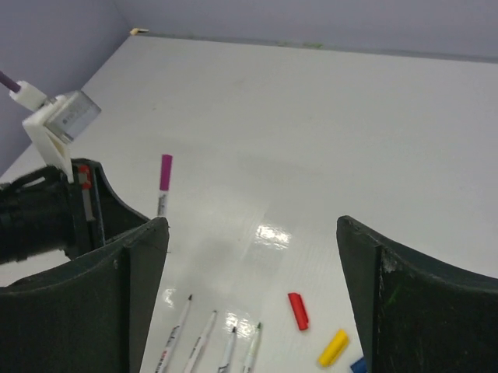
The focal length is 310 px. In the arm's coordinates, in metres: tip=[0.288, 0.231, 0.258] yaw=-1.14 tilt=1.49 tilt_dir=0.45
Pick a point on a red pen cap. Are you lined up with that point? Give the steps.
Red pen cap: at (296, 301)
Spot straight below the gripper: (301, 319)
Gap right in the image ≈ -0.004 m
Gap up in the image ≈ 0.020 m
Image right, in the arm's axes = (cos(yaw), sin(yaw)) = (cos(-1.14), sin(-1.14)) = (0.418, -0.909)
Image up, in the arm's axes = (-sin(yaw), cos(yaw)) = (0.909, 0.418)
Move = gap right × image right + gap up × image up = -0.004 × (0.418, -0.909) + 0.020 × (0.909, 0.418) = (0.017, 0.012) m
New position = tip + move = (0.288, 0.231) + (0.017, 0.012) = (0.305, 0.243) m
Distance to move = √(0.017² + 0.012²) = 0.021 m
Lined up (within 0.02 m)? 0.021 ≥ 0.02, so no
